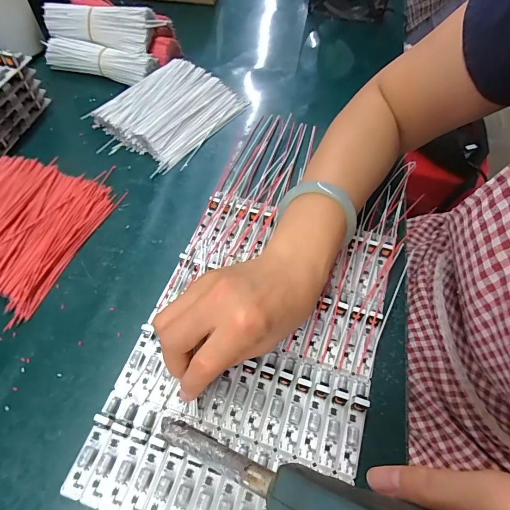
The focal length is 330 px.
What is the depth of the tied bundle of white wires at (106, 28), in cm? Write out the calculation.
Opposite edges: (43, 18), (171, 23)
Physical size ≈ 16.6 cm
Size in pixels = sqrt((171 - 43)^2 + (23 - 18)^2) = 128 px
Distance from the camera = focal length * physical size / size in pixels = 330 * 16.6 / 128 = 42.8 cm
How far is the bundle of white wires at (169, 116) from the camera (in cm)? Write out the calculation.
Opposite edges: (89, 116), (248, 102)
Physical size ≈ 19.8 cm
Size in pixels = sqrt((248 - 89)^2 + (116 - 102)^2) = 160 px
Distance from the camera = focal length * physical size / size in pixels = 330 * 19.8 / 160 = 40.8 cm
